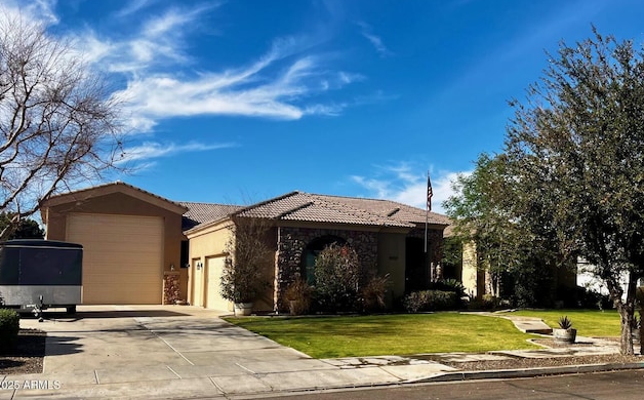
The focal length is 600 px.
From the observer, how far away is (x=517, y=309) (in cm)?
2888

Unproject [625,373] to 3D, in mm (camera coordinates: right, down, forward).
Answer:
(6389, 3665, 12616)

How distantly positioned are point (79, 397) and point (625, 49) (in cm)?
1322

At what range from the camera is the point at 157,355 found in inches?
538

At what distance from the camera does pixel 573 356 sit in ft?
47.0

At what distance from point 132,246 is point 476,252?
17466 millimetres

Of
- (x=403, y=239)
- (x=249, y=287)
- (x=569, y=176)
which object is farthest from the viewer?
(x=403, y=239)

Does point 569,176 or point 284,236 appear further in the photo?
point 284,236

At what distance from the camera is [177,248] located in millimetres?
30599

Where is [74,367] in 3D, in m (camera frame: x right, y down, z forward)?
(-4.90, 3.32, 11.83)

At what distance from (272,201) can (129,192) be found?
322 inches

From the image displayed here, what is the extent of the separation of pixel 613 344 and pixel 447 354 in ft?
19.5

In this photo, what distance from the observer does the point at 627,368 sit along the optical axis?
13.3m

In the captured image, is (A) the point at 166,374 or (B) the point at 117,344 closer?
(A) the point at 166,374

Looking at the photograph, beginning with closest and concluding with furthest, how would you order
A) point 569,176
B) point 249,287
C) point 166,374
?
point 166,374 < point 569,176 < point 249,287

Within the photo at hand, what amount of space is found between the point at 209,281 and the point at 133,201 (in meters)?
6.10

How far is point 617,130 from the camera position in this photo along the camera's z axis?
13.0 m

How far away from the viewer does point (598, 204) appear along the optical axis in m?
13.1

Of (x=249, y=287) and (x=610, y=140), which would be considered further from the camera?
(x=249, y=287)

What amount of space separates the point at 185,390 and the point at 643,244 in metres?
10.3

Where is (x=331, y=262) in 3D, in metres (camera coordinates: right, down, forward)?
(0.38, 2.45, 23.57)

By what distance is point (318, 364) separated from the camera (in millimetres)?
12807

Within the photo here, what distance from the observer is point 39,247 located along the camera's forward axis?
826 inches
